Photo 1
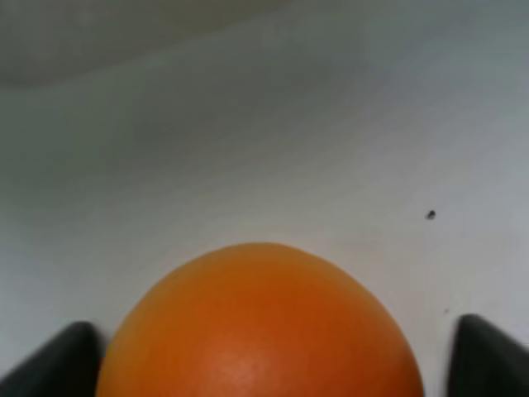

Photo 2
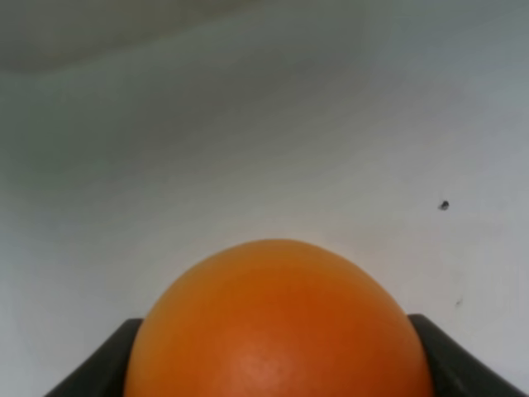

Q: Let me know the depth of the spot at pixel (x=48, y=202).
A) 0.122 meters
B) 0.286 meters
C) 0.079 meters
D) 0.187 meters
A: A
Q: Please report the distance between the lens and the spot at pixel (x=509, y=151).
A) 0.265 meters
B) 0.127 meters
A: B
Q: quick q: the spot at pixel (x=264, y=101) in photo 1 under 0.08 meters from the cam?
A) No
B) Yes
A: A
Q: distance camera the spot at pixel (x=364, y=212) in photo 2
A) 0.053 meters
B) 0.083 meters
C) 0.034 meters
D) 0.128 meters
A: D
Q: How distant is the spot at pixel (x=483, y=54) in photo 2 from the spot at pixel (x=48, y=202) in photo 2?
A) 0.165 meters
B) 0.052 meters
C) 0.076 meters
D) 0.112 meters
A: D
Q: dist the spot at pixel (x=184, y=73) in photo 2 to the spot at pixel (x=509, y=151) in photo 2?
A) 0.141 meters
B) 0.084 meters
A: B
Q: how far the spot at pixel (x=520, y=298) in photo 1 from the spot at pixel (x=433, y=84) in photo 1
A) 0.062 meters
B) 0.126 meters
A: A
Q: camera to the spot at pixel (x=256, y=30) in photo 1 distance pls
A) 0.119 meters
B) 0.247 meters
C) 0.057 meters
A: A
